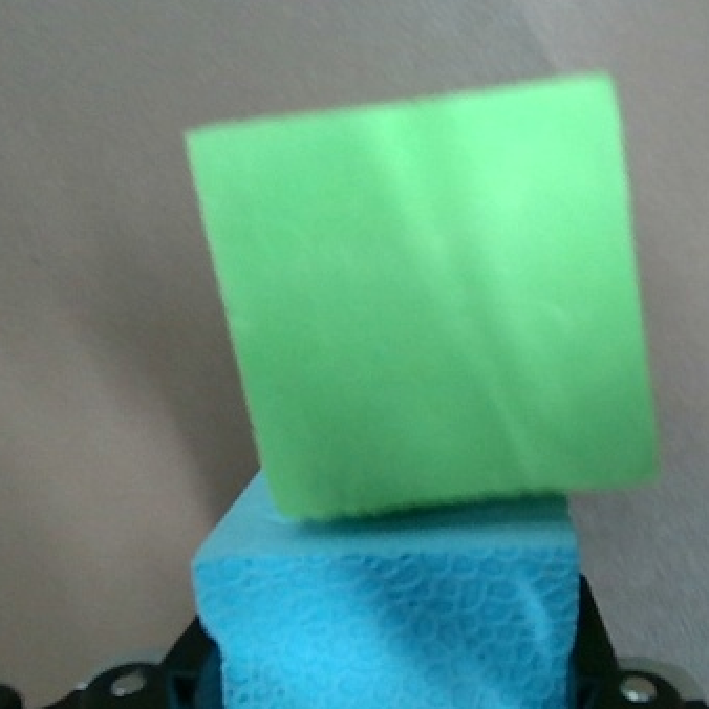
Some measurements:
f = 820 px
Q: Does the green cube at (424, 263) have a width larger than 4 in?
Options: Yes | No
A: No
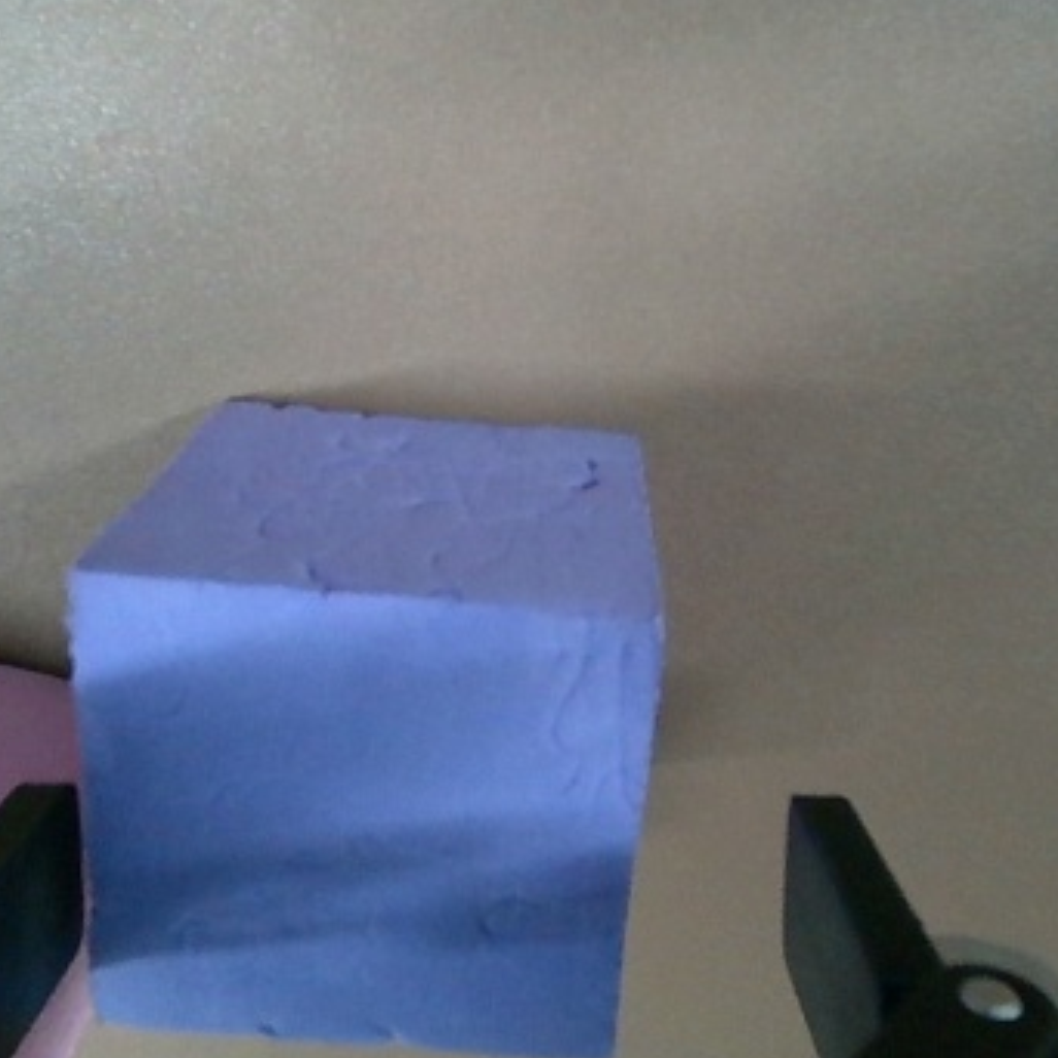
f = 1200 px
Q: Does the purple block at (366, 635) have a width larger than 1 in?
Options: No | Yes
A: Yes
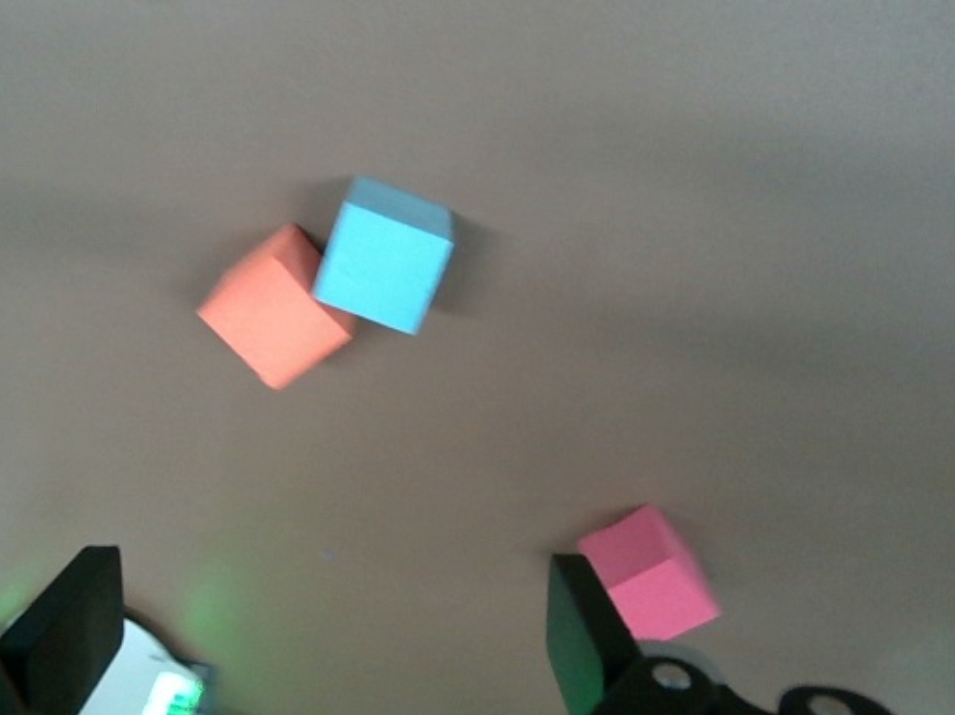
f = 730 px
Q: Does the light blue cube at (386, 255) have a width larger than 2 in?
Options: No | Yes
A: Yes
